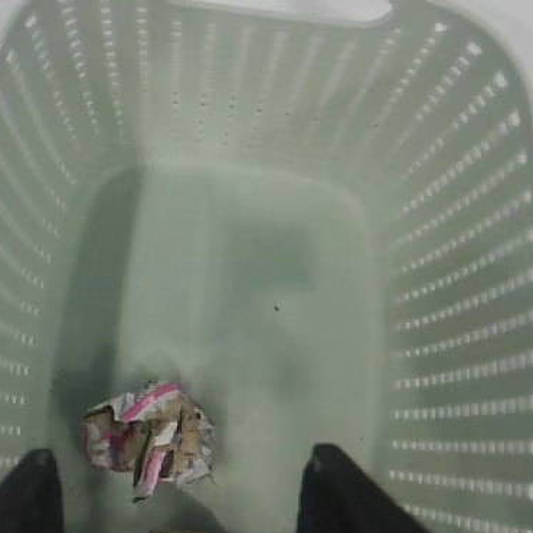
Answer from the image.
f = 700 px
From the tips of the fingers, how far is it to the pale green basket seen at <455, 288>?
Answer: 14.3 centimeters.
